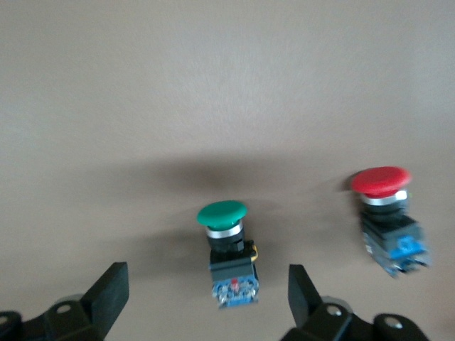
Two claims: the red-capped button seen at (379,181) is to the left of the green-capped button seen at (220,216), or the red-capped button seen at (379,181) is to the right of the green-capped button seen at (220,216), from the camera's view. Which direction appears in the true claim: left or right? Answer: right
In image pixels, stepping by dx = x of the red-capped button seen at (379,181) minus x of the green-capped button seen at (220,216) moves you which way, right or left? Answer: right
